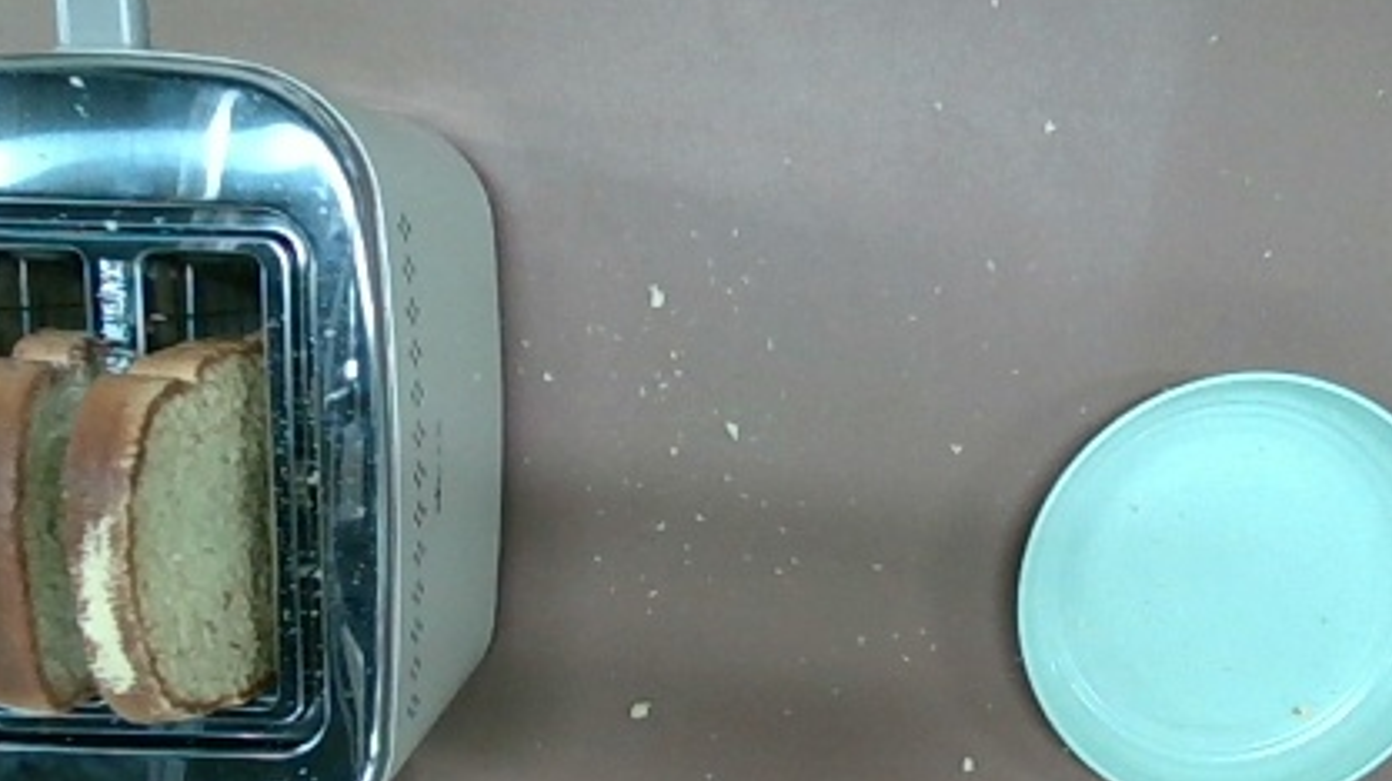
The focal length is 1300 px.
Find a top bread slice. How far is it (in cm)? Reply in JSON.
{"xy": [18, 625], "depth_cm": 34.0}
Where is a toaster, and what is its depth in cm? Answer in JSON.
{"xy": [145, 198], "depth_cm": 36.9}
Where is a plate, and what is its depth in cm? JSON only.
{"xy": [1250, 565], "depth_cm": 57.4}
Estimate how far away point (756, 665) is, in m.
0.583
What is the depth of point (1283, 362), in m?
0.565
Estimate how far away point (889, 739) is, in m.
0.590
